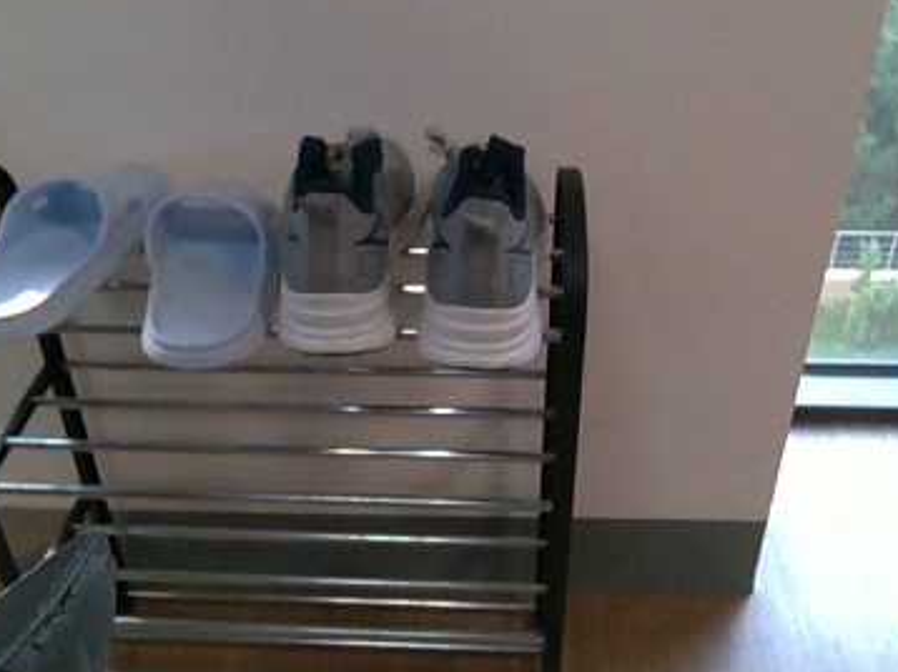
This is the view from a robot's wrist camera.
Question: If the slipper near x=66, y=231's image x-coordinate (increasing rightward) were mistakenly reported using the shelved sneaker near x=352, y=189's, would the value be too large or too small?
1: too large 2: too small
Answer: 1: too large

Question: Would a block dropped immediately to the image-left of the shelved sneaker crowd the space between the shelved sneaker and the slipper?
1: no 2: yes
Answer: 2: yes

